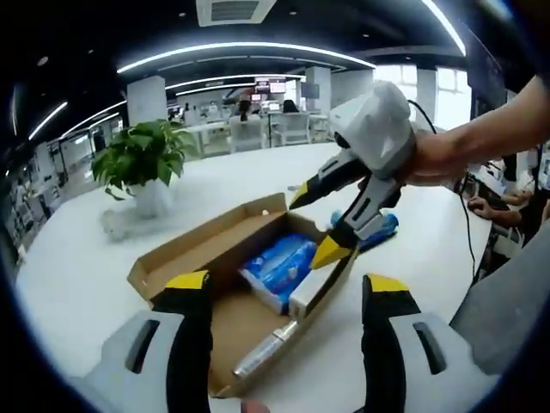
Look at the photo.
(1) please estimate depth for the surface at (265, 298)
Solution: about 253 mm
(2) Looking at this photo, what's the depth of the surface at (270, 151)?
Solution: about 1055 mm
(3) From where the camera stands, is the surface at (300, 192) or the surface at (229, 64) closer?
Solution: the surface at (300, 192)
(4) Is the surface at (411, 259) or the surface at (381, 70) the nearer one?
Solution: the surface at (411, 259)
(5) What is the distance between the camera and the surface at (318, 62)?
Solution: about 4794 mm
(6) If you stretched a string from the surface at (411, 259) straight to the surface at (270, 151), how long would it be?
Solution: about 921 mm
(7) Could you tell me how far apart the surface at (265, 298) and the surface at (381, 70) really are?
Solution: about 6615 mm
